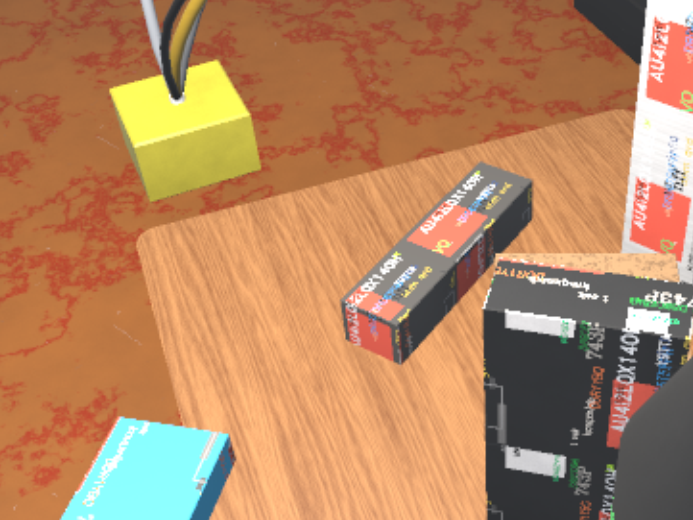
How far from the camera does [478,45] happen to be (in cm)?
101.0

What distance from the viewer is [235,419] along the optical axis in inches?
27.41

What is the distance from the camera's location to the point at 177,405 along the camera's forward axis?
71.3 centimetres

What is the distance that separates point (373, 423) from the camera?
2.236ft

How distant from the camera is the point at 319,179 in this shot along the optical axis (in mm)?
880

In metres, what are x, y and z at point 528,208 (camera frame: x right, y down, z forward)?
(0.135, -0.039, 0.800)

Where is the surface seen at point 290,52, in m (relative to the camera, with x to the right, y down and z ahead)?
(-0.051, -0.192, 1.029)

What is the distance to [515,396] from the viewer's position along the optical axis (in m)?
0.52

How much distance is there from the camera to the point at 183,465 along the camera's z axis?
0.64 meters

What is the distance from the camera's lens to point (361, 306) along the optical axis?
2.317 ft

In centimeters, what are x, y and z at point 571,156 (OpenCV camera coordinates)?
(18.1, -8.4, 86.8)

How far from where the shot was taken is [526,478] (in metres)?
0.56

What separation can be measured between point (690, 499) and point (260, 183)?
558 mm
